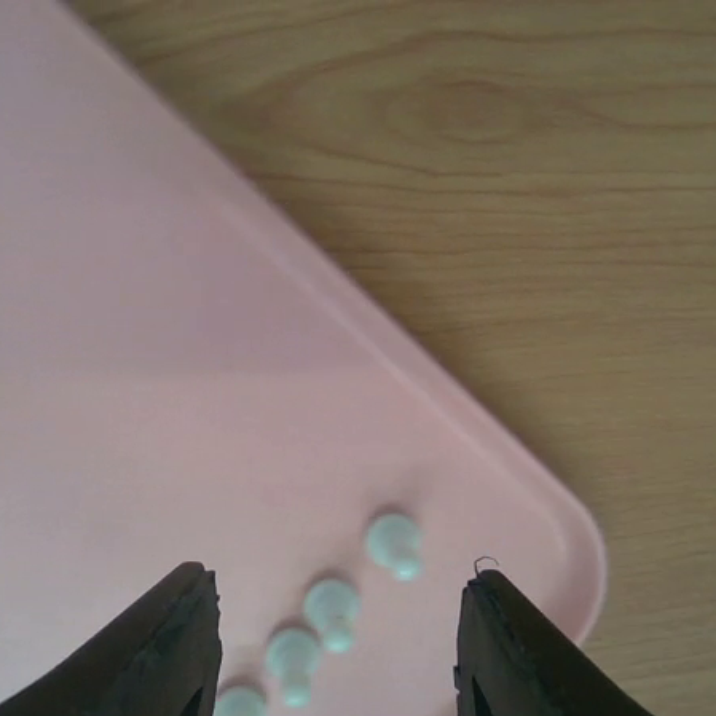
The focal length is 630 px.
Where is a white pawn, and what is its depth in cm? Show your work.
Position in the image: (330, 601)
Opposite edges: (305, 615), (356, 615)
Apparent size = 356 - 305 = 51 px
Physical size ≈ 1.5 cm
Depth = focal length × physical size / apparent size = 630 × 1.5 / 51 = 18.5 cm
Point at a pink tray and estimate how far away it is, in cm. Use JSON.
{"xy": [107, 378], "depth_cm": 17.1}
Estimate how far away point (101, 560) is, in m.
0.178
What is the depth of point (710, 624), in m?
0.206
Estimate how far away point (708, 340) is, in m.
0.190
